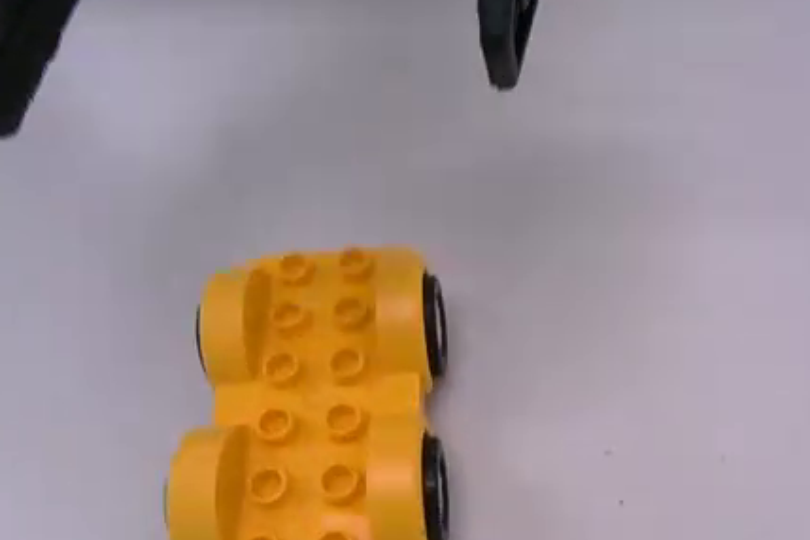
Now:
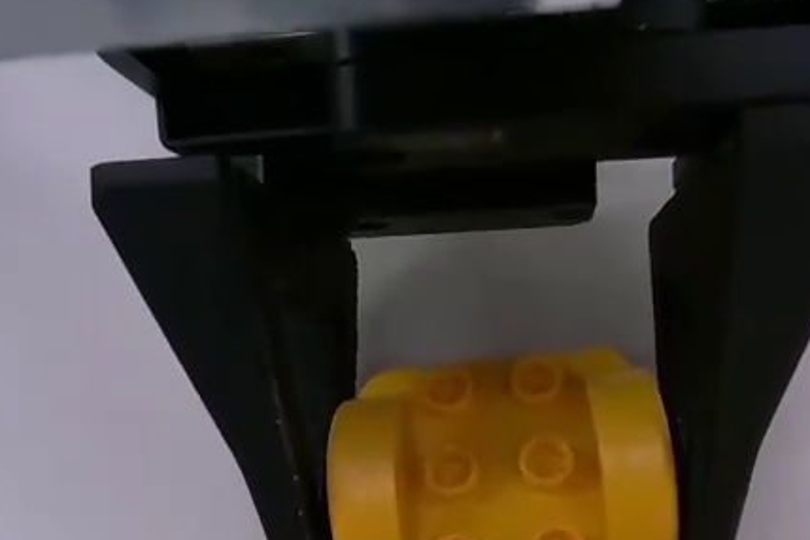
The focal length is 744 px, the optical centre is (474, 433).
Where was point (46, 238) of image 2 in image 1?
[107, 183]
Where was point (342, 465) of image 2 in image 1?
moved
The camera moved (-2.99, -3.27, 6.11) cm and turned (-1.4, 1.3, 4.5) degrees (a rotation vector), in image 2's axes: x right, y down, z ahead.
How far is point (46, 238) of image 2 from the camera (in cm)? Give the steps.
Match in image 1: (107, 183)
Lens distortion: small
Corrected for the turn = (107, 183) rotated by (1.4, -1.3, -4.5) degrees = (63, 190)
Disparity in y = 190 - 238 = -48 px
Pixels from centre = 190 - 433 = -243 px
Depth = (focal length × move down - pixels from centre × move ahead) / disparity = (744 × (-3.27) - (-243) × 6.11) / (-48) = (-2432.88 - (-1484.73)) / (-48) = -948.15 / (-48) = 19.8 cm
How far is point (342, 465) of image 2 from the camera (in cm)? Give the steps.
Match in image 1: it moved, so can't triangulate
Depth by eye ≈ 11.7 cm
